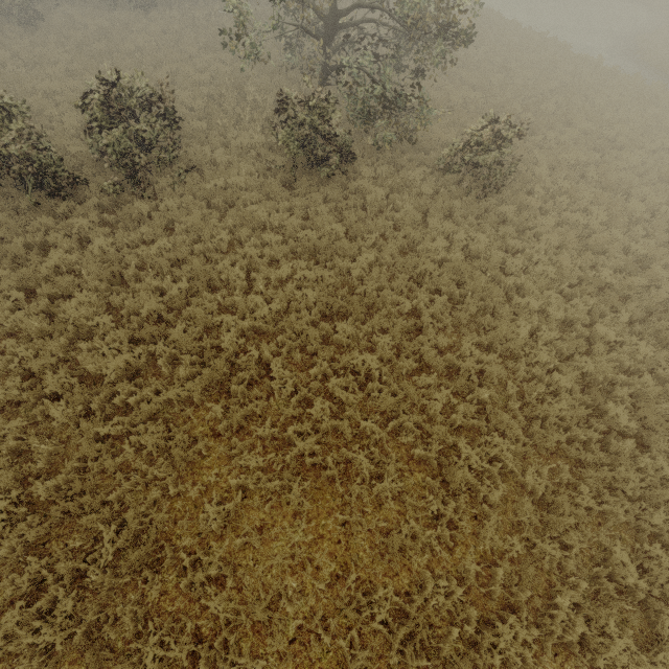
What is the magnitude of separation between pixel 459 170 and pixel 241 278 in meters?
9.11

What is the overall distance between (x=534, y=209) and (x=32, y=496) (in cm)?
1529

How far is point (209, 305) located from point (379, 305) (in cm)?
434

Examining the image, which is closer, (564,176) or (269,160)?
(269,160)

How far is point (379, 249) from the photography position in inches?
407

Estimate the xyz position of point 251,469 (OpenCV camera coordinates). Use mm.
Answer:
(-1602, 2610, 6449)

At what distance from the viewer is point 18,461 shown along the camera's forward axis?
621cm

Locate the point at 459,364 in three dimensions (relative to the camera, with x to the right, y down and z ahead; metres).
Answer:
(2.90, 0.69, 7.75)

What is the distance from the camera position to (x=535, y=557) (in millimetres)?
5898

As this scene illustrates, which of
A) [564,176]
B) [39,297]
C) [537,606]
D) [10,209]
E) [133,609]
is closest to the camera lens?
[133,609]

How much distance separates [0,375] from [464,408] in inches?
392

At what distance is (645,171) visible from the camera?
14.3 meters

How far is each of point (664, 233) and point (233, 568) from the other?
15.9m

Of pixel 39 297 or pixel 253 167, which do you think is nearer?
pixel 39 297

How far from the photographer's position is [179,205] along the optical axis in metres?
10.4

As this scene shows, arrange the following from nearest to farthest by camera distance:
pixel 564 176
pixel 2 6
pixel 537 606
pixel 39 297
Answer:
pixel 537 606 → pixel 39 297 → pixel 564 176 → pixel 2 6

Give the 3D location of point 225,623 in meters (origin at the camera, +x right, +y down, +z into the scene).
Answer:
(-1.69, 4.47, 5.17)

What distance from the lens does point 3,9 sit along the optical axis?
17.0 meters

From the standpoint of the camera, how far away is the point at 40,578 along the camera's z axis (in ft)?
17.1

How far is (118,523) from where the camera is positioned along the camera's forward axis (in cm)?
567

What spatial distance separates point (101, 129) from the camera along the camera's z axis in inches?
376

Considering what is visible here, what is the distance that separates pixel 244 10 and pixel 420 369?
11.6 meters
